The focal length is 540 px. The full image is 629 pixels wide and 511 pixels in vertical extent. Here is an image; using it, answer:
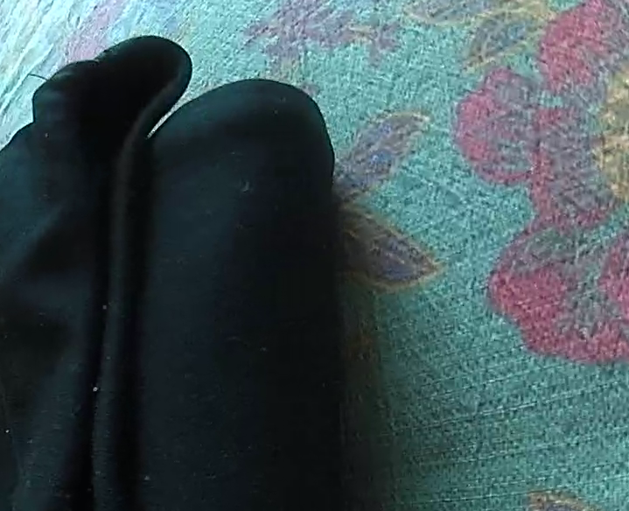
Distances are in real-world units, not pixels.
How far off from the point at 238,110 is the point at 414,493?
0.245 feet

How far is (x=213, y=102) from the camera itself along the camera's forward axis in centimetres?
9.9

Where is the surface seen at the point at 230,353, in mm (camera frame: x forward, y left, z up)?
(80, 13, -15)

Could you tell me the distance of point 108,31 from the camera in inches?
9.00

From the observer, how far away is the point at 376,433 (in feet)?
0.320

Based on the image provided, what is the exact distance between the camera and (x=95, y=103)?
0.110 meters

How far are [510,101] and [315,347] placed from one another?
0.059 meters

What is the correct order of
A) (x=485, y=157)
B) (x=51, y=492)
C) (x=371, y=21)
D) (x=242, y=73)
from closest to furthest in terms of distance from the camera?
1. (x=51, y=492)
2. (x=485, y=157)
3. (x=371, y=21)
4. (x=242, y=73)

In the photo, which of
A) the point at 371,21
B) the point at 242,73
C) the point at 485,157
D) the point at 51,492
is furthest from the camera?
the point at 242,73

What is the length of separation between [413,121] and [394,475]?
0.227 feet

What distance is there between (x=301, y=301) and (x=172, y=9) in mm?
153

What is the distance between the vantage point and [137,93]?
114 millimetres

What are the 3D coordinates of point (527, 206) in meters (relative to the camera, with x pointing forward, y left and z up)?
(0.089, -0.038, 0.010)

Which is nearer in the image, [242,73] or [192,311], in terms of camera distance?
[192,311]

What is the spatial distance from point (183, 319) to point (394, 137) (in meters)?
0.059

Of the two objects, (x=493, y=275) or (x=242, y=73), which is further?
(x=242, y=73)

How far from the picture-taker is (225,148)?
0.093 meters

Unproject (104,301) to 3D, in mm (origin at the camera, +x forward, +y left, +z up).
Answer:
(90, 37, -8)

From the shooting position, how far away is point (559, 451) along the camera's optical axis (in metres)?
0.075

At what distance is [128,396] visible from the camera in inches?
3.20

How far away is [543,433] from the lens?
3.05 inches

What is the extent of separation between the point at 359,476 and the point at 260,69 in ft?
0.356

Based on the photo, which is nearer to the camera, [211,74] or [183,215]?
[183,215]
